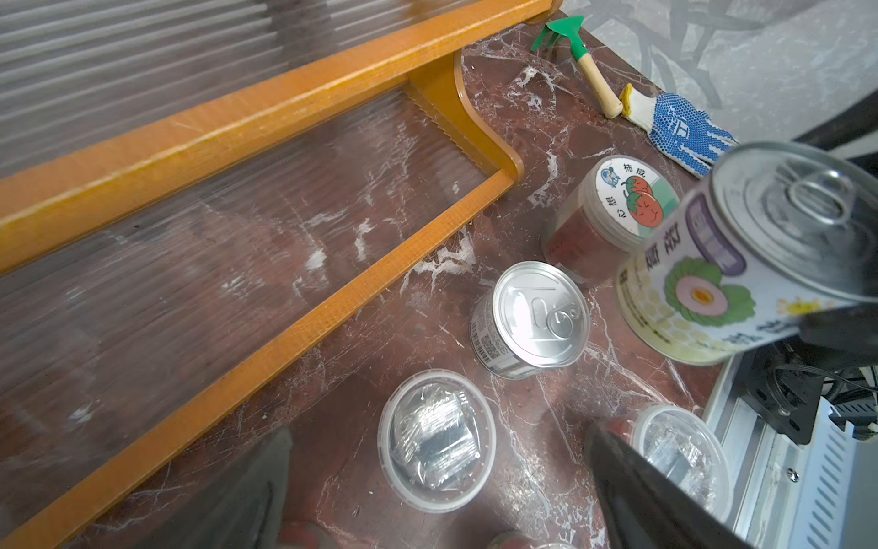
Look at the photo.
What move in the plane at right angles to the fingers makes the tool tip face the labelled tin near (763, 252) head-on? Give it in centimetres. 11.9 cm right / 4.4 cm up.
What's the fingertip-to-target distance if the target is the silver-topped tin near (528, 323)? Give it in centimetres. Roughly 14.2 cm.
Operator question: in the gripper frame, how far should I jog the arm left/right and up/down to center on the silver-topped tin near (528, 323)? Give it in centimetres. 6.5 cm right / 4.1 cm down.
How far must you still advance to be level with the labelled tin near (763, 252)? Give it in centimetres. Roughly 4.0 cm.
